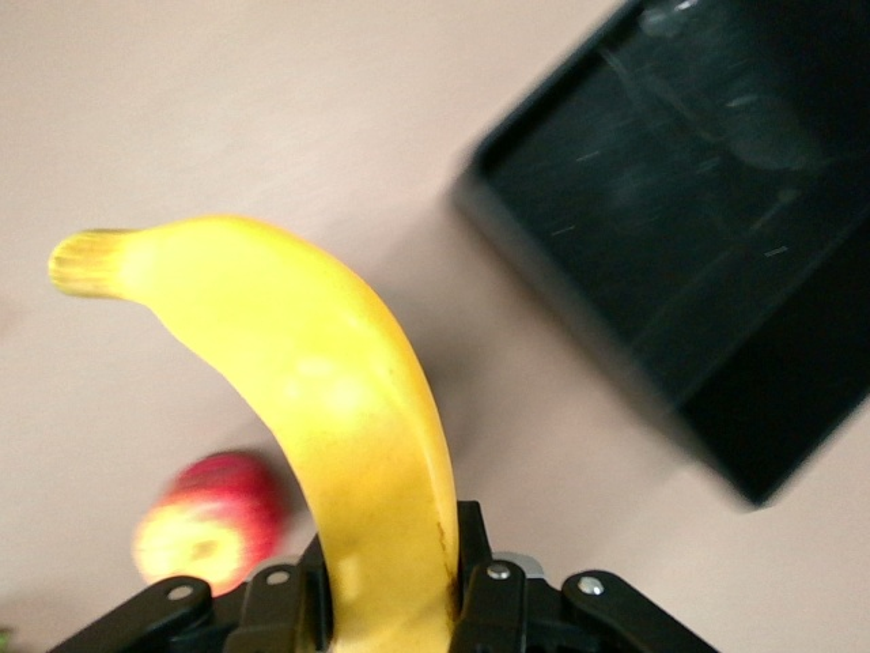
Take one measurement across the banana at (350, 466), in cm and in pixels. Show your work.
Actual span ~ 10.7 cm
Edge pixels: (167, 225), (456, 605)
Span in pixels = sqrt((456 - 167)**2 + (605 - 225)**2) = 477 px
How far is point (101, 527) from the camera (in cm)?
31.2
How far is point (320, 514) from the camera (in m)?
0.114
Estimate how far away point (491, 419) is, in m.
0.348
